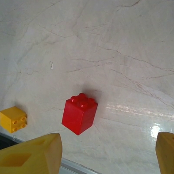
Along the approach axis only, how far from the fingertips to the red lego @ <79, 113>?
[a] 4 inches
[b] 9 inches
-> [a] 4 inches
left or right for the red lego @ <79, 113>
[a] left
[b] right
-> [a] left
